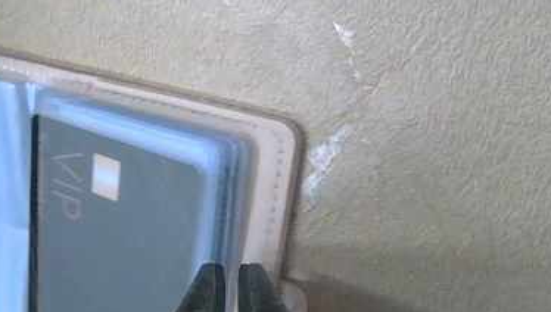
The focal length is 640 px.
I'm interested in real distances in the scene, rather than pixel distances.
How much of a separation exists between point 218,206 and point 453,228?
5.5 cm

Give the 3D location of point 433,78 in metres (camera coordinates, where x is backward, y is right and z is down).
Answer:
(-0.134, 0.032, -0.015)

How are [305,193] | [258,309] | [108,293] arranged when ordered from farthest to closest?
1. [108,293]
2. [305,193]
3. [258,309]

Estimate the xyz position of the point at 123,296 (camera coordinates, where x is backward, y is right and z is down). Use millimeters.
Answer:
(-173, -42, 39)

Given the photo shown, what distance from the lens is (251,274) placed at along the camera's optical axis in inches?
5.24

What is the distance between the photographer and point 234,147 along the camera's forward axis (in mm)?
154

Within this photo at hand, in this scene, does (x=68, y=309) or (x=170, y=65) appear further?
(x=68, y=309)

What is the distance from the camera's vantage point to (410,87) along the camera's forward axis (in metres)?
0.136

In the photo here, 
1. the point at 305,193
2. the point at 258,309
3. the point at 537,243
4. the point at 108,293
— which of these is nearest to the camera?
the point at 258,309

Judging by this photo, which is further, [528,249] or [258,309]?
[528,249]

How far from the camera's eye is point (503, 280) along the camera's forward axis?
0.444 ft

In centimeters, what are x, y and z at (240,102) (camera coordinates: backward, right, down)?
(-15.4, -0.9, -1.2)

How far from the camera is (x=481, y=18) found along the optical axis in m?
0.127

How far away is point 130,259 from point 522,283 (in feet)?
0.318

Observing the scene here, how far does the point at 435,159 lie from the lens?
0.137 metres

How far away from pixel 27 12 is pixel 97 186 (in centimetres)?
5.3

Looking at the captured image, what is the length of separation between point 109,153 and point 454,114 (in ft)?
0.283

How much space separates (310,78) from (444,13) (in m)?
0.031

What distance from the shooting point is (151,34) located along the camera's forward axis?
0.529ft

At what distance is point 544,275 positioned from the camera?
132mm

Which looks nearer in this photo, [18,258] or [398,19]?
[398,19]

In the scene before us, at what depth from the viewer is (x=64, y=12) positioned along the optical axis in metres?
0.172

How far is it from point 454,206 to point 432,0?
42mm
